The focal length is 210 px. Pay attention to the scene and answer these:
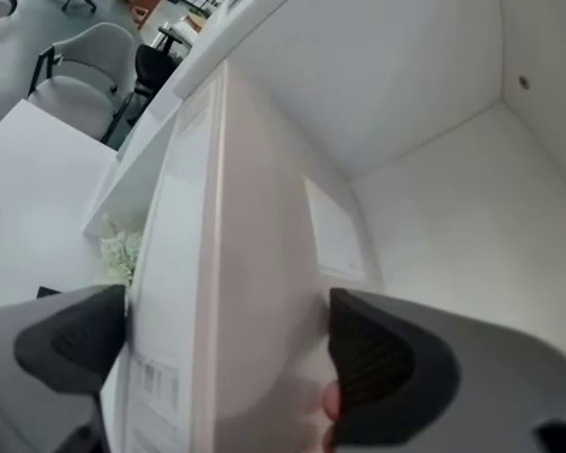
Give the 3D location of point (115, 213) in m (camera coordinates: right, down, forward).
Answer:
(-0.293, -0.011, 0.302)

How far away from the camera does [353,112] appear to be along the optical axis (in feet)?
0.646

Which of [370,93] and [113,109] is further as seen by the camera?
[113,109]

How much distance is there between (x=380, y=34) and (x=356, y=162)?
0.517 feet

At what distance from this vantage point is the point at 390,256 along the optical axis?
0.829 ft

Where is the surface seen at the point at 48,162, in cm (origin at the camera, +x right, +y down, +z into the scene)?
(-60.6, -13.8, 32.7)

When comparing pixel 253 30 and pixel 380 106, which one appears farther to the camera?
pixel 380 106

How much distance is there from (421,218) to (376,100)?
0.461 ft

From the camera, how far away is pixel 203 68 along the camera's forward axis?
5.25 inches

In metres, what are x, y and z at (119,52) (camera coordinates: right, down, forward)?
(-0.790, -0.862, 0.628)

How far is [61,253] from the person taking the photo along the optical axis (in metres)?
0.340

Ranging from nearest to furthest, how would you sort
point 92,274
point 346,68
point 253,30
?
point 253,30
point 346,68
point 92,274

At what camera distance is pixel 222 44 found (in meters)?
0.120

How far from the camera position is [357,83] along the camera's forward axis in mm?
168

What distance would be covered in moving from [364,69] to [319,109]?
0.055 meters

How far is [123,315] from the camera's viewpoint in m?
0.072

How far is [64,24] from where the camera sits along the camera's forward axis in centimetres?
73.9

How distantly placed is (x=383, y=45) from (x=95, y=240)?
0.658 m

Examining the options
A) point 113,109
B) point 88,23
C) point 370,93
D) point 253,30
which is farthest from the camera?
point 88,23

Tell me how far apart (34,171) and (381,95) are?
2.385ft

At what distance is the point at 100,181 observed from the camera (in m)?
0.454

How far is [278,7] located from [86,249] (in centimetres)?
61.1
